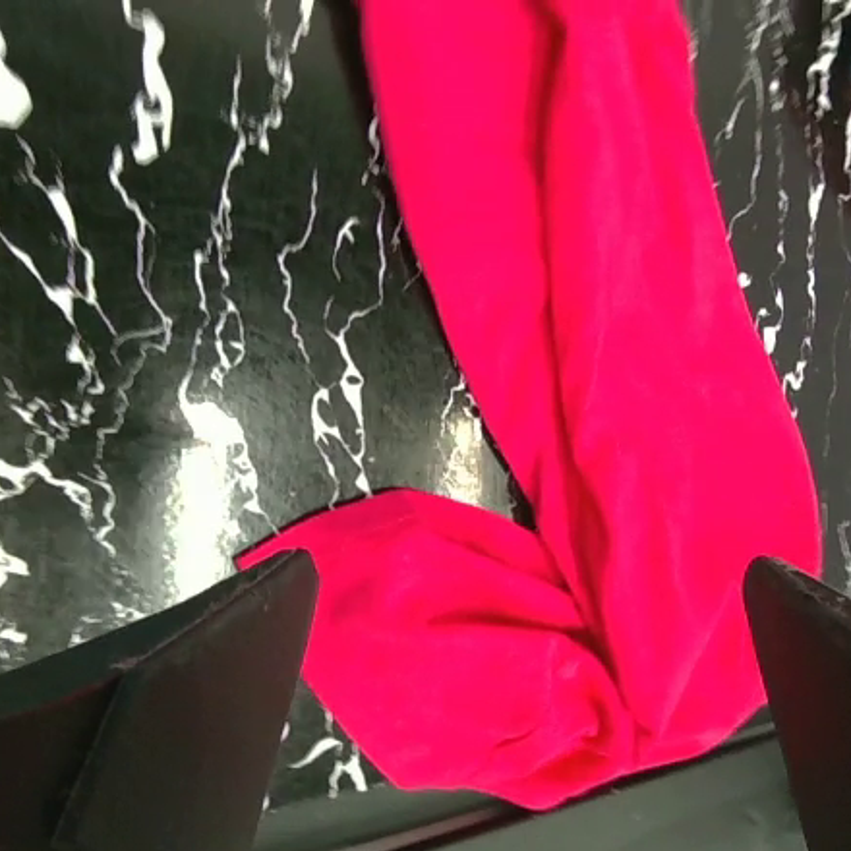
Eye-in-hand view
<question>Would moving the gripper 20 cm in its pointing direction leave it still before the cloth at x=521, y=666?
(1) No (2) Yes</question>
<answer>1</answer>
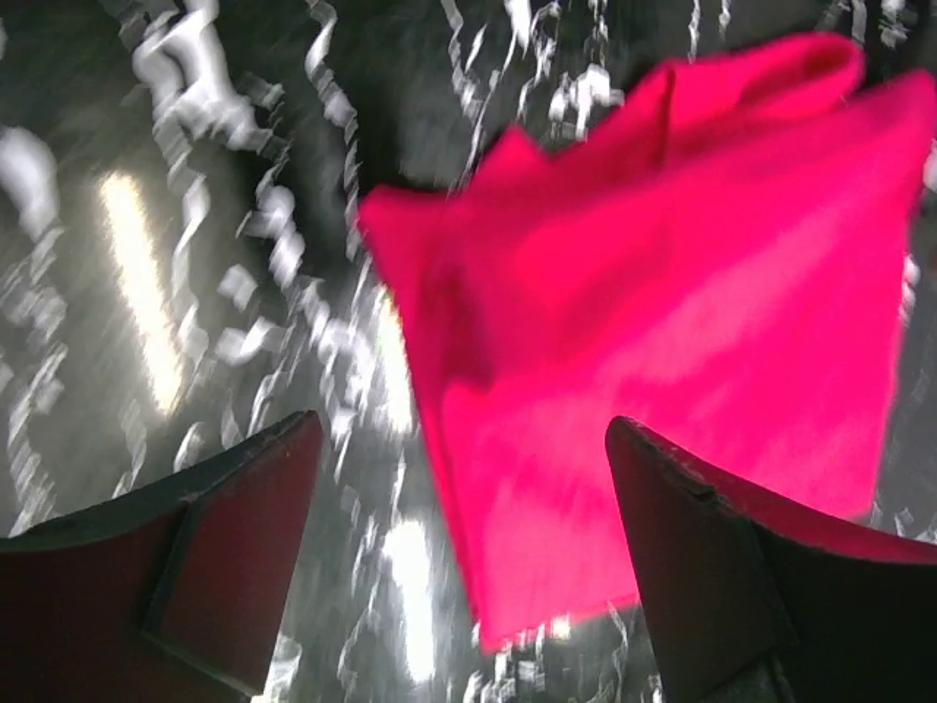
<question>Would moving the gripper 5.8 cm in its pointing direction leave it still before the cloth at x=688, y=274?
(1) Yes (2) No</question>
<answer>1</answer>
